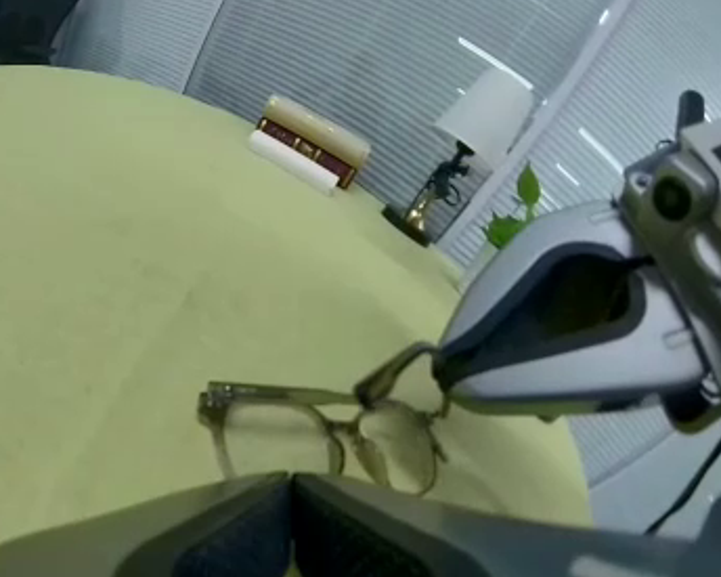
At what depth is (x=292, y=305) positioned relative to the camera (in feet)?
0.693

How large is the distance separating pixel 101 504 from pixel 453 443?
21.3cm

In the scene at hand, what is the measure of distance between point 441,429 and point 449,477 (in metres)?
0.038

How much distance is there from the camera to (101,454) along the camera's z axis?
0.241ft

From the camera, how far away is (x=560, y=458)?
0.330 m

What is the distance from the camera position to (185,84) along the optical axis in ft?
3.216

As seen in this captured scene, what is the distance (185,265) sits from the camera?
172 mm

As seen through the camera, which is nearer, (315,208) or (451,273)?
(315,208)

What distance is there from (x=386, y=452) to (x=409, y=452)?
0.021 meters

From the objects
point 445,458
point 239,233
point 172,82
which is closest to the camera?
point 445,458

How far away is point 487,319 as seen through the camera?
5.29 inches

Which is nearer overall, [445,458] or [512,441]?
[445,458]

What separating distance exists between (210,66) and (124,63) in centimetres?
54.1

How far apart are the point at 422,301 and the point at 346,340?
194mm

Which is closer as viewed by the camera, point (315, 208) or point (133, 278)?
point (133, 278)

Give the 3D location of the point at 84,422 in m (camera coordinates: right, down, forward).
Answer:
(-0.093, 0.047, 0.076)

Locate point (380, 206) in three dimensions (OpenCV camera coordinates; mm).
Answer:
(51, -197, 771)

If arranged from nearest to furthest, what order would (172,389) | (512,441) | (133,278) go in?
(172,389) < (133,278) < (512,441)

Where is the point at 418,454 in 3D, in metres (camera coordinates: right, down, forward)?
(0.038, 0.099, 0.180)

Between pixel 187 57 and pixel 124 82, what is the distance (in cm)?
74.6

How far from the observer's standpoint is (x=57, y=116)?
0.700 feet

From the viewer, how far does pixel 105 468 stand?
7.1cm

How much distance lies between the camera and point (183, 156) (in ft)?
0.993
